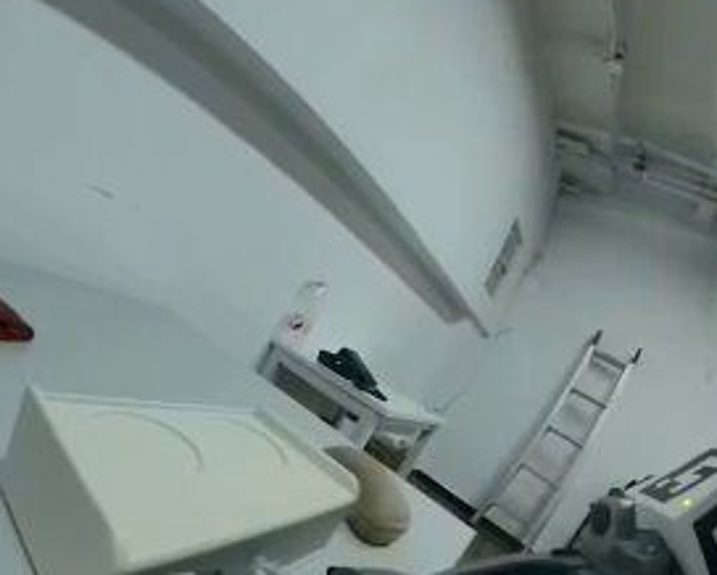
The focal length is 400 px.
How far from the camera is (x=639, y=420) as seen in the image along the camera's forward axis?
289.9 centimetres

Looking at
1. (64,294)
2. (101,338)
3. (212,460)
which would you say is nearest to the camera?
(212,460)

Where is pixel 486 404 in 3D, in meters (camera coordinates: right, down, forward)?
(1.167, 1.004, 3.437)

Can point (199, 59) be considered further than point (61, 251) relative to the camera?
Yes

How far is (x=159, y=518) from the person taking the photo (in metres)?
0.16

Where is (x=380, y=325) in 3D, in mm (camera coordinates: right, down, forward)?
(131, 215, 2297)

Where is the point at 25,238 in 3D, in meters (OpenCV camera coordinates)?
(-0.778, -0.161, 0.770)

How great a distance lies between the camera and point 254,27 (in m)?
0.96

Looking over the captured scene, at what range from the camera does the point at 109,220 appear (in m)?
0.95

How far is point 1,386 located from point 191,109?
38.04 inches

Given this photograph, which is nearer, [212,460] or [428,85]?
[212,460]

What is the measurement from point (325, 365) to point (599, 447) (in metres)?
2.66

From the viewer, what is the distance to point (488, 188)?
2414mm

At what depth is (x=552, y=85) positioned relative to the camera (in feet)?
8.93

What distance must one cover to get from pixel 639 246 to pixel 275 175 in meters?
3.50

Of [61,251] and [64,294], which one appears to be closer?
[64,294]

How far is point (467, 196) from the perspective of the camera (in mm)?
2210

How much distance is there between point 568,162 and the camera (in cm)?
343.9

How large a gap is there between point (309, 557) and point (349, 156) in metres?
1.32

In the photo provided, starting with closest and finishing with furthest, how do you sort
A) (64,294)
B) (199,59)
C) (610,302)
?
(64,294) → (199,59) → (610,302)

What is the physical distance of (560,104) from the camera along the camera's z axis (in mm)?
2863

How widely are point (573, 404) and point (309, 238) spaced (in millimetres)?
2782

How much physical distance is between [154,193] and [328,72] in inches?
24.84
